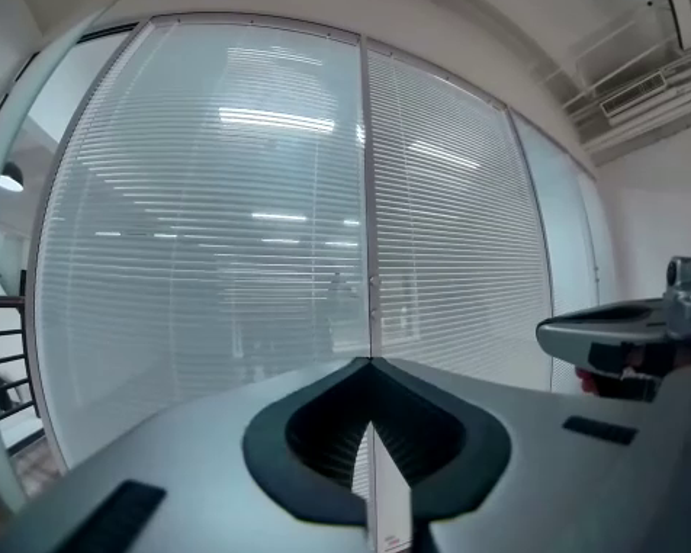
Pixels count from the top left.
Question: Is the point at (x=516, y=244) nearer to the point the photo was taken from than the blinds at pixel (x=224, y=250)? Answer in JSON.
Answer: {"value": false}

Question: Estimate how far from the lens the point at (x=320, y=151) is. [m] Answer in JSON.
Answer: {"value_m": 0.572}

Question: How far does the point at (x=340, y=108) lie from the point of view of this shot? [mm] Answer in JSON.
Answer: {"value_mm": 597}

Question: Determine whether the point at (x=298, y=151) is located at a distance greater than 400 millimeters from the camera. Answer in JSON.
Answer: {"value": true}

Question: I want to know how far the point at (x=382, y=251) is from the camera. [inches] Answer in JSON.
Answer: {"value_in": 23.7}

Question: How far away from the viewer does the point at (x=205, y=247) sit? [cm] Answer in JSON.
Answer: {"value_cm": 48.2}

